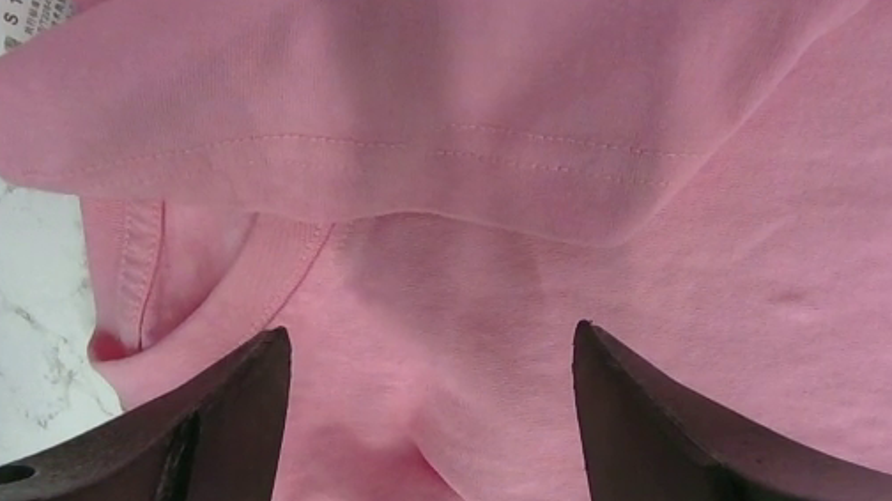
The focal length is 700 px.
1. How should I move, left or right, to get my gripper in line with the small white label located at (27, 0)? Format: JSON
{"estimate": "left"}
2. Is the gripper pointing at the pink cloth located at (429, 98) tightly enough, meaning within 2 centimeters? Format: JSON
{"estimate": false}
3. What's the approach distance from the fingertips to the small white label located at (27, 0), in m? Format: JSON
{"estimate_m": 0.069}
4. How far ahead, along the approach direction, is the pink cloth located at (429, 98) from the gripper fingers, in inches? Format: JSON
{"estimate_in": 1.8}
